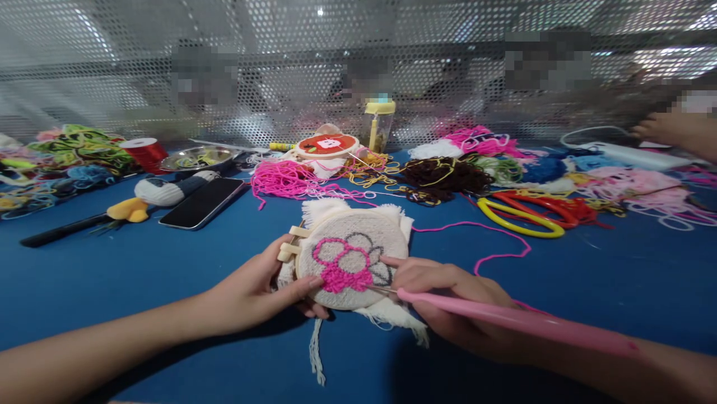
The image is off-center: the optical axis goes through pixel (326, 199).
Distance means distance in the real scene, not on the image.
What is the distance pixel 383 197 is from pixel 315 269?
23.2cm

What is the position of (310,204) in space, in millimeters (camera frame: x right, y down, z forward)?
(-18, 7, 207)

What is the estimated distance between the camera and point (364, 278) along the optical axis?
0.178 metres

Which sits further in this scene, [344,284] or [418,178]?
[418,178]

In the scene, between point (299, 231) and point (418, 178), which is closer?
point (299, 231)

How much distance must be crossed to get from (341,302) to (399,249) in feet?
0.295

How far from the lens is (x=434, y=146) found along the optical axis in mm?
468

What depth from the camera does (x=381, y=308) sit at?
17.2cm

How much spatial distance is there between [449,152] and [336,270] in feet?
1.489

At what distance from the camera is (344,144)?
43.1 centimetres

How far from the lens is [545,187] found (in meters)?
0.338

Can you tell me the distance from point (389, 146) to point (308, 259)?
518mm

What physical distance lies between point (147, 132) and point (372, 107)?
741 mm

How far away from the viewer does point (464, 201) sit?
0.324m

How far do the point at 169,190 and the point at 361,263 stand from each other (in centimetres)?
36.2

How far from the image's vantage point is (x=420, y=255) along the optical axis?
23.1cm

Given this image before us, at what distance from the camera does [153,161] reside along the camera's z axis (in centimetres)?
42.8

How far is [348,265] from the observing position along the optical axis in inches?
6.85

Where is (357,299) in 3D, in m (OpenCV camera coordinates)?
(0.030, 0.124, 0.172)

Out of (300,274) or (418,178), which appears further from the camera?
(418,178)

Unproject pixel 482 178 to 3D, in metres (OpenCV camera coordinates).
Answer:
(0.275, -0.051, 0.319)
